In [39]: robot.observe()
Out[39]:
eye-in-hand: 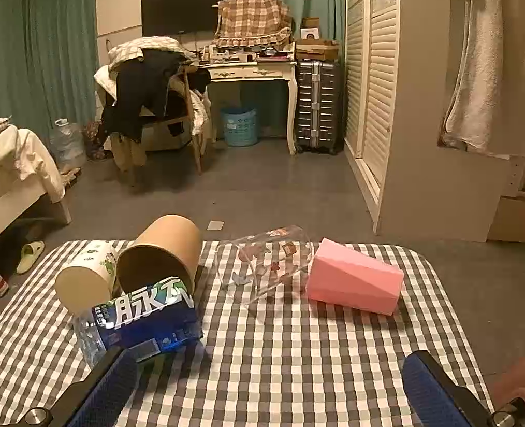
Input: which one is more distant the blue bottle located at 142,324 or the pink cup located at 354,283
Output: The pink cup.
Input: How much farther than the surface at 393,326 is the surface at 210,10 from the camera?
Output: 198cm.
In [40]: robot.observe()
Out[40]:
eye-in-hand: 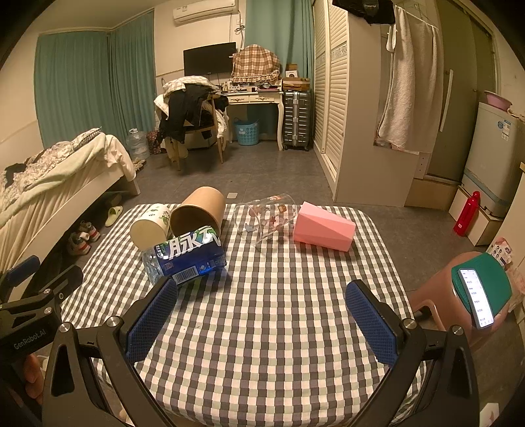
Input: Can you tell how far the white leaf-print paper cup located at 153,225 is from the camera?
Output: 30cm.
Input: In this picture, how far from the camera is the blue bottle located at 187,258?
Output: 25cm.
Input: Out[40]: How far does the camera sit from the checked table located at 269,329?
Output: 23cm.
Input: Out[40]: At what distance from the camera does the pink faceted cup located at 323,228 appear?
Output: 31cm.
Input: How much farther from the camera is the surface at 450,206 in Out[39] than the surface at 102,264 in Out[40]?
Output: 97cm.
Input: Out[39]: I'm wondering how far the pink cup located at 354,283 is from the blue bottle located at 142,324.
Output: 21cm.
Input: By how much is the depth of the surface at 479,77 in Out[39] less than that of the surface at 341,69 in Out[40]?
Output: 21cm.
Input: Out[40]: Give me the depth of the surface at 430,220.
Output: 120cm.
